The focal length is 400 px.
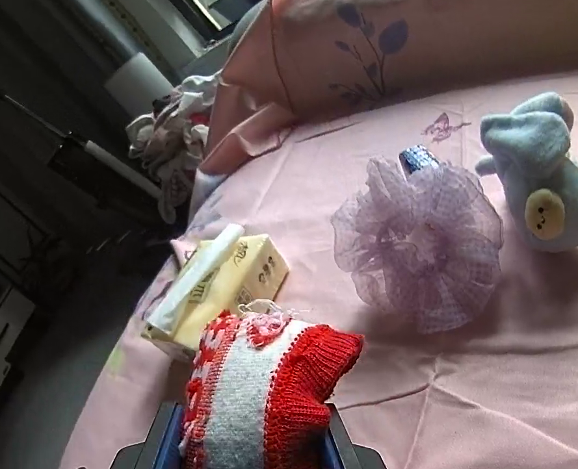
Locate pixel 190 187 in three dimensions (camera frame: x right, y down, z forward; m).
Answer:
(-0.193, -0.097, 0.782)

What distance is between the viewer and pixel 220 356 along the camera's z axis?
0.11 meters

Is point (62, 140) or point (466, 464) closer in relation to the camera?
point (466, 464)

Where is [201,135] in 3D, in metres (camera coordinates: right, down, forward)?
(-0.150, -0.181, 0.694)

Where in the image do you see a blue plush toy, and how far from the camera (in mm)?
(550,185), 202 mm

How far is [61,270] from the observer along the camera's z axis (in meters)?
2.07

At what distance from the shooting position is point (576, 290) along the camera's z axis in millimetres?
208

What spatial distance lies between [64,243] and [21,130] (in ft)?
2.72

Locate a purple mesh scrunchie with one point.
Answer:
(419, 250)

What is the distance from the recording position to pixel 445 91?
473 mm

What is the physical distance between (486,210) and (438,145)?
0.559 ft

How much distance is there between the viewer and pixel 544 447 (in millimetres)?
155

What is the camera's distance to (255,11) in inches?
25.40

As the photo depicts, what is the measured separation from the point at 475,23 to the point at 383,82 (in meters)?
0.18

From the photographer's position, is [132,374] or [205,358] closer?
[205,358]

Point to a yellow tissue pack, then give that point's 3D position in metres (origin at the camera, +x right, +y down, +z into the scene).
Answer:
(219, 282), at (-0.058, 0.040, 0.332)

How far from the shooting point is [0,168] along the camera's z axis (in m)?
1.83

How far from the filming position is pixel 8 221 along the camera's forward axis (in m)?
1.96

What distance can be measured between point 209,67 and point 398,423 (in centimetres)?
129.8
